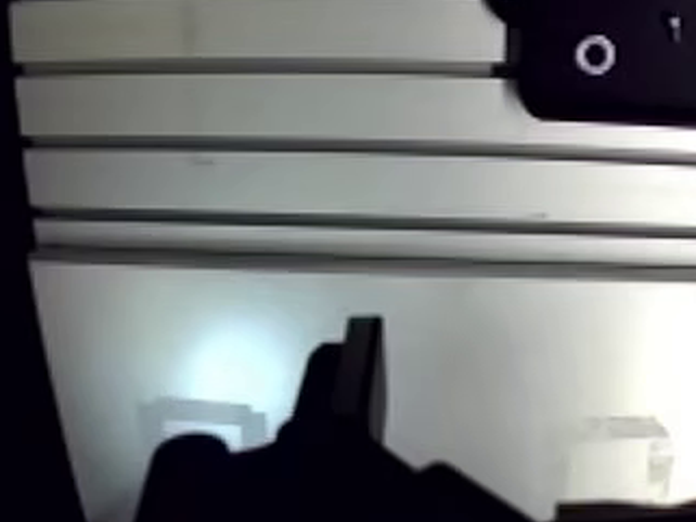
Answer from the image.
Q1. In this image, is point (x=471, y=228) over 100 centimetres away from the camera? True or false?
A1. false

Q2. Tell me if point (x=556, y=466) is beyond 100 centimetres from the camera. True or false?
A2. false

Q3. Kindly provide the distance between point (x=556, y=466) and point (x=116, y=211). [centimeters]
A3. 36.1 centimetres

Q4. What's the camera's distance to point (x=395, y=35)? [centimeters]
A4. 48.1 centimetres

